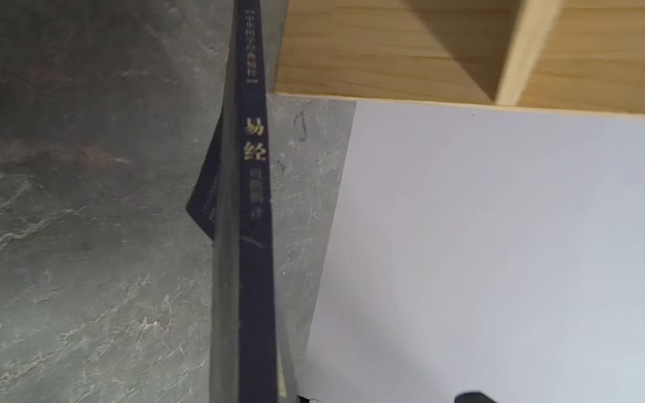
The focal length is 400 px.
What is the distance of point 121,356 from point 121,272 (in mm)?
59

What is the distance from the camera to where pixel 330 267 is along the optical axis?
2.503 ft

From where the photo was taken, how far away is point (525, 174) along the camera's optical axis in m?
0.712

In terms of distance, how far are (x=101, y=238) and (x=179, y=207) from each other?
75 millimetres

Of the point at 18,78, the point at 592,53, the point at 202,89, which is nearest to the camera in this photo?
the point at 18,78

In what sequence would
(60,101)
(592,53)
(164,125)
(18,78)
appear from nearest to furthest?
(18,78) < (60,101) < (164,125) < (592,53)

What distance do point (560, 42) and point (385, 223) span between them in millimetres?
433

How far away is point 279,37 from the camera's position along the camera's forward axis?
1.349 feet

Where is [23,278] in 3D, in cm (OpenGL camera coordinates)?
(-15.3, -3.7, -18.1)

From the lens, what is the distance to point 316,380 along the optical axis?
765 millimetres

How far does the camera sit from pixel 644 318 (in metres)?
0.671

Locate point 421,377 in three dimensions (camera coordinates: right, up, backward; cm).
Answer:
(16.3, -28.3, -72.8)

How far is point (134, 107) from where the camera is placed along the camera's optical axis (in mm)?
238

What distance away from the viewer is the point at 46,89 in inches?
7.08

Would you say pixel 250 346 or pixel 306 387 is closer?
pixel 250 346

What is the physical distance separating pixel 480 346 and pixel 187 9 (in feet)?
2.167

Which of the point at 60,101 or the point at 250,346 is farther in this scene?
the point at 60,101

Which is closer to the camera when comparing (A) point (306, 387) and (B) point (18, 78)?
(B) point (18, 78)

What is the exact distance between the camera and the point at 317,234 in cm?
64.8

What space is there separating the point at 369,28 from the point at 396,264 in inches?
17.41

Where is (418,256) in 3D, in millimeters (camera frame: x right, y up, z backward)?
(157, -90, -737)

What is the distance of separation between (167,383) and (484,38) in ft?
1.217

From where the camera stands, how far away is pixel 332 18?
1.319 feet
